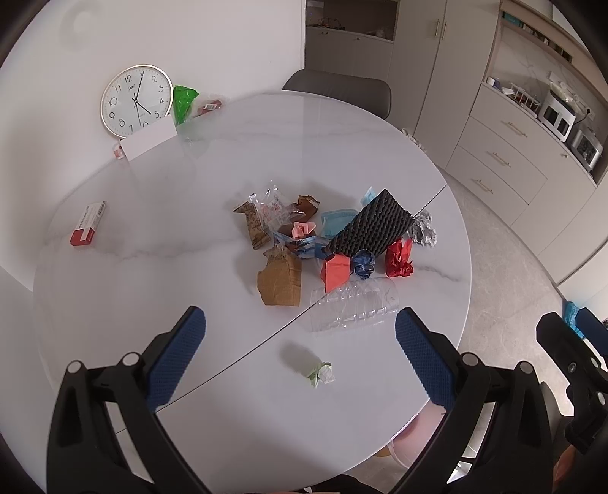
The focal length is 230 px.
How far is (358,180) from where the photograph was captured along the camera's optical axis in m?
0.506

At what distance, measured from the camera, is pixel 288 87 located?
2.848 feet

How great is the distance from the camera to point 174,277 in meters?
0.367

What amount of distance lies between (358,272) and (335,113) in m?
0.619

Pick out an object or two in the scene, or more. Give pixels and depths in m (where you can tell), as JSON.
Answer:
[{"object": "grey chair", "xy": [339, 89], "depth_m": 0.806}, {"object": "red box", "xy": [88, 224]}, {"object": "small white paper ball", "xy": [320, 374], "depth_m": 0.262}, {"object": "white card", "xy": [149, 142], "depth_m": 0.582}, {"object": "clock", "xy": [136, 100], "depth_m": 0.489}, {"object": "green bag", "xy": [184, 103], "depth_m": 0.618}]

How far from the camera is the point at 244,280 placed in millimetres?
370

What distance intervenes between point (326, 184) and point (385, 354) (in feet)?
1.179

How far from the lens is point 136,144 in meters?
0.553

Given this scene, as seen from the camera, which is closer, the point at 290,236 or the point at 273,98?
the point at 290,236

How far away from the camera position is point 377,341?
31.7 centimetres

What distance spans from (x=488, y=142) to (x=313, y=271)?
1.847m

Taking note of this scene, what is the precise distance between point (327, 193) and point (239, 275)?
0.814ft

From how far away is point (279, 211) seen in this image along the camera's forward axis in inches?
16.15

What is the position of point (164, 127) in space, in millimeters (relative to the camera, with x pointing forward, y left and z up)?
(585, 432, 384)

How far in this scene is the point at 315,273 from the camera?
14.95 inches

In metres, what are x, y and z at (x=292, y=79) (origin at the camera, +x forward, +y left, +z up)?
(0.858, 0.032, 0.758)

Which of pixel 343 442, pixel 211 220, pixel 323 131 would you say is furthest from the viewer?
pixel 323 131

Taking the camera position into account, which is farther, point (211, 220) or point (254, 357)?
point (211, 220)
